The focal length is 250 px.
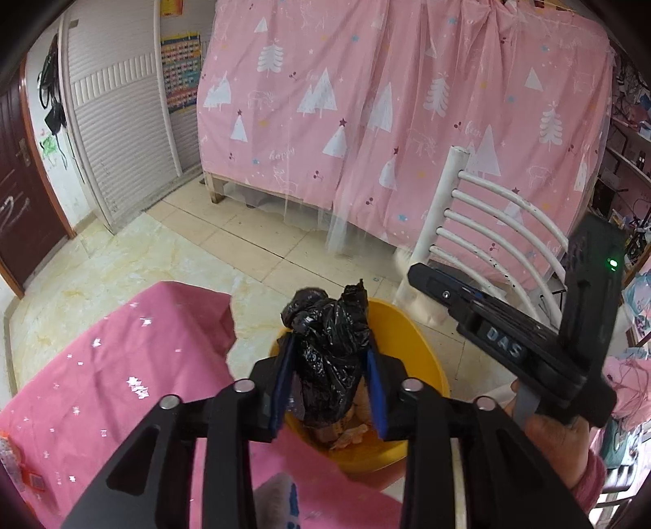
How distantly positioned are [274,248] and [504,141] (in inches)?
48.51

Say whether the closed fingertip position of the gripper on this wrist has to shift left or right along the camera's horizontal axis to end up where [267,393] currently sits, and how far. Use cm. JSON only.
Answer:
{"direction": "left", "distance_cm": 1.9}

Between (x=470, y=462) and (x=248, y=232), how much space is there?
1.487 metres

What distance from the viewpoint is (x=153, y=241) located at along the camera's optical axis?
1.334 m

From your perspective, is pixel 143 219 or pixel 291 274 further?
pixel 143 219

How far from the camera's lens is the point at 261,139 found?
109.8cm

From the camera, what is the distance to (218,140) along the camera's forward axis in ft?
3.891

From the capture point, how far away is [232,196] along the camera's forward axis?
5.176 ft

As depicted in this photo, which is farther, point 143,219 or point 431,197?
point 143,219

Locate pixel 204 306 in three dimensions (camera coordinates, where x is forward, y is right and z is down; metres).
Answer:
(0.312, -0.167, 0.039)

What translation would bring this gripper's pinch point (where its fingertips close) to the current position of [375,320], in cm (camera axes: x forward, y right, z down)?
(25.4, 7.6, 3.3)

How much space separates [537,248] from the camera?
0.823 feet

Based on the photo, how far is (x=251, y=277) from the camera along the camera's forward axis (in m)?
1.201

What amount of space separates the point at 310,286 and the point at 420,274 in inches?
40.71

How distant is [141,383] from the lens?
15.6 centimetres

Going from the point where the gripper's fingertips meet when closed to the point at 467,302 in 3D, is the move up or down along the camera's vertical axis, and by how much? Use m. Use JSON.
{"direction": "up", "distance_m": 0.021}

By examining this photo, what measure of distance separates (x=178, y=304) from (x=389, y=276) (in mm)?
1139

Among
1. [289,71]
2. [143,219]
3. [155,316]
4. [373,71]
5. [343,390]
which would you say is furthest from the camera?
[143,219]

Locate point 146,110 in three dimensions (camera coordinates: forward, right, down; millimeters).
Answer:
(1120, -1287, -1197)

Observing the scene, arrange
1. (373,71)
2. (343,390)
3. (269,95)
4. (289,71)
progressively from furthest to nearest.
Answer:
(269,95)
(289,71)
(373,71)
(343,390)

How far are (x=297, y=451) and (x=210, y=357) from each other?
0.358ft

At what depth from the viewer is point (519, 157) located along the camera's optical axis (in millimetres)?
676

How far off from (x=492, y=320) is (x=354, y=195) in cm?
100.5

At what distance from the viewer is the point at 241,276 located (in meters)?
1.201

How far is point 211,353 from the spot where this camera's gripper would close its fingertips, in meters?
0.126

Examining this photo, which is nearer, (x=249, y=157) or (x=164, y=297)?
(x=164, y=297)

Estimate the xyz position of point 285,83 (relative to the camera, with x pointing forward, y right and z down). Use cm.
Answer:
(89.5, -19.5, -90.8)
